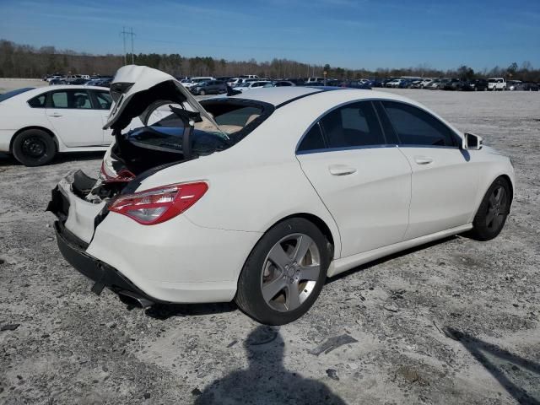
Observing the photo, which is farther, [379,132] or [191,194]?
[379,132]

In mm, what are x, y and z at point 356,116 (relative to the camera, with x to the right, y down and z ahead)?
(689, -682, 3770)

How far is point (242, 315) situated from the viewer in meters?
3.37

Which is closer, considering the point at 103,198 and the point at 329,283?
the point at 103,198

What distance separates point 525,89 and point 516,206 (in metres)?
67.2

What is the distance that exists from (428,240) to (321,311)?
1400 mm

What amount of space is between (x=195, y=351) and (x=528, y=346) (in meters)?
2.14

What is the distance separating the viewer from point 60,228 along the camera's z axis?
11.2 ft

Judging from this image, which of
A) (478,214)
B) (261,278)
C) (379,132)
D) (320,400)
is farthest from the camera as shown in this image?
(478,214)

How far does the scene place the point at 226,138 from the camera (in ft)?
10.3

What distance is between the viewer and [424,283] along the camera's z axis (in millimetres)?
3959

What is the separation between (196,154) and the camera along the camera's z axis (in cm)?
306

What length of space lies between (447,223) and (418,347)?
170 centimetres

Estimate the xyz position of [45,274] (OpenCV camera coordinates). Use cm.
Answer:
(-190, 61, 400)

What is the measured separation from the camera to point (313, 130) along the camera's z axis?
3352 mm

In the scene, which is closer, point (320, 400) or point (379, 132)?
point (320, 400)

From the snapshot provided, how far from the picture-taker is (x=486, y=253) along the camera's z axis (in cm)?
470

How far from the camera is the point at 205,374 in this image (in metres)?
2.71

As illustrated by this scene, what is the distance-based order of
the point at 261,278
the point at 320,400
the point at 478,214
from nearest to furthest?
the point at 320,400
the point at 261,278
the point at 478,214

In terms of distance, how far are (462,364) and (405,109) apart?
2.21 meters

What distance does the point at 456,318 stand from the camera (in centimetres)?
340

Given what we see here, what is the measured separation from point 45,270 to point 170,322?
152 centimetres

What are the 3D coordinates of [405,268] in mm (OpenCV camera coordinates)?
(1221, 597, 4266)
